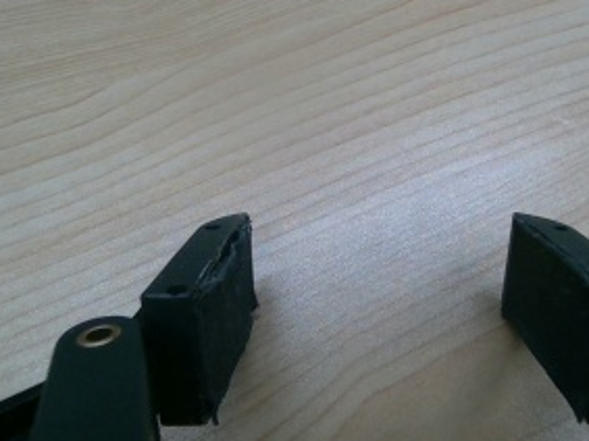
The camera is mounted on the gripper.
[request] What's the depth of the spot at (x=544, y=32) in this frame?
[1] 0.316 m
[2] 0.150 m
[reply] [2]
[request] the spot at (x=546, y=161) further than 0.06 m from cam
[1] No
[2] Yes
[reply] [2]
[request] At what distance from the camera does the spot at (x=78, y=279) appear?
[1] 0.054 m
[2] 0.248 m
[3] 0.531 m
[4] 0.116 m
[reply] [4]
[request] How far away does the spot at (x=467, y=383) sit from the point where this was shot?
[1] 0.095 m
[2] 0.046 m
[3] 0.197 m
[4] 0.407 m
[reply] [1]
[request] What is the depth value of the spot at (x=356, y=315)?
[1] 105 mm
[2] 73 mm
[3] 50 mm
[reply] [1]
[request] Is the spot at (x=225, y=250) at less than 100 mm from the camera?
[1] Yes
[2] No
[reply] [1]
